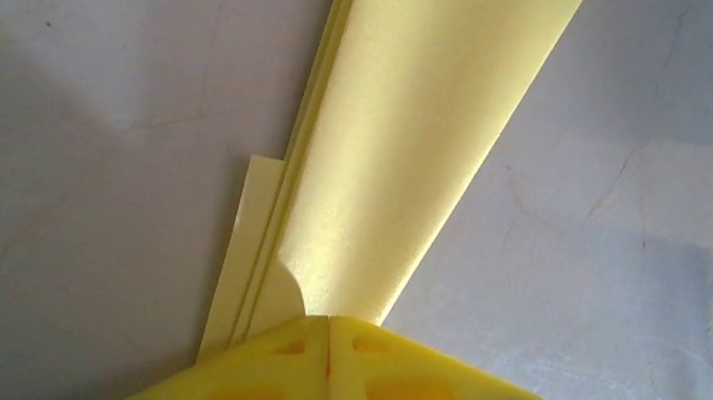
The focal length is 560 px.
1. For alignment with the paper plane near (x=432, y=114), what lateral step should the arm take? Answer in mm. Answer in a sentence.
The lateral offset of the paper plane near (x=432, y=114) from the gripper fingertips is 21 mm to the right.
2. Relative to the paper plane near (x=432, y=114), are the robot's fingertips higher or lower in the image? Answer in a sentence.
In the image, the robot's fingertips appear lower than the paper plane near (x=432, y=114).
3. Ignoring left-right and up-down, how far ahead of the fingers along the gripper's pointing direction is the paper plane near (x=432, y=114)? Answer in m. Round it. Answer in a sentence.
The axial distance from the jaws to the paper plane near (x=432, y=114) is 0.03 m.
